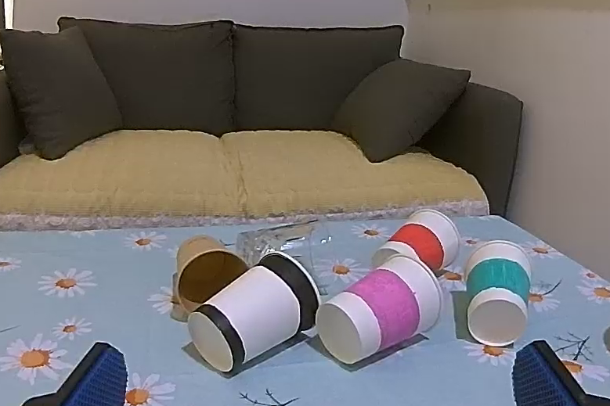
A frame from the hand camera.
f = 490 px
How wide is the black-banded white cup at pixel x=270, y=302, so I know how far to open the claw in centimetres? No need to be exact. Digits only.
6
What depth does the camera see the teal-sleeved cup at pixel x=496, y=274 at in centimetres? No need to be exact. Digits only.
42
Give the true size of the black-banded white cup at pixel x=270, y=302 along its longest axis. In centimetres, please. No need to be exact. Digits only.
11
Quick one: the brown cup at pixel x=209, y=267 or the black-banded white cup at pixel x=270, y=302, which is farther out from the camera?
brown cup
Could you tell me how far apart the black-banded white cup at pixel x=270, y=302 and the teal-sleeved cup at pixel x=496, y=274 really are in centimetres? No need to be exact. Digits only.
21
